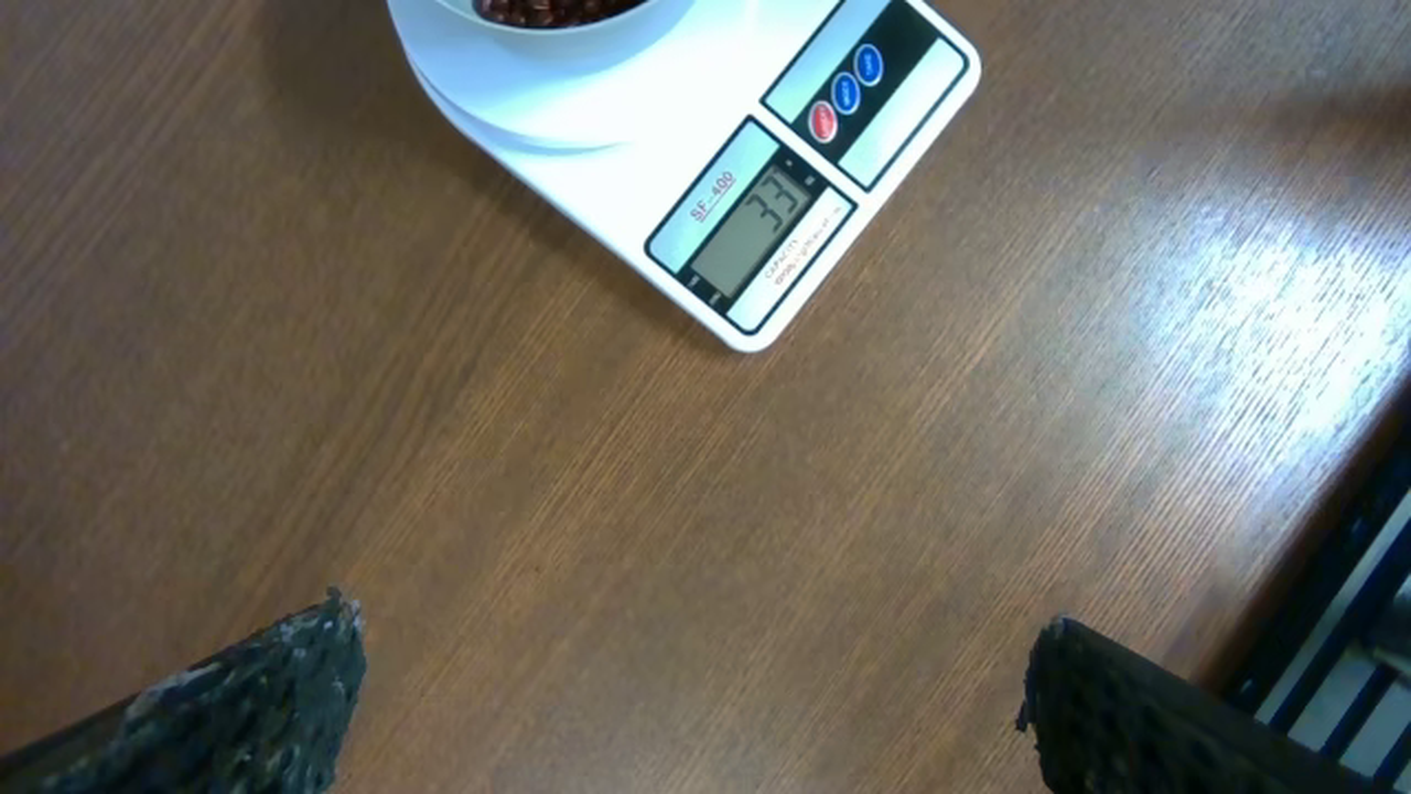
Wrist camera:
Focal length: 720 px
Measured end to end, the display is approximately 51 mm.
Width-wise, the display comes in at 21 mm.
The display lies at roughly 280 mm from the camera.
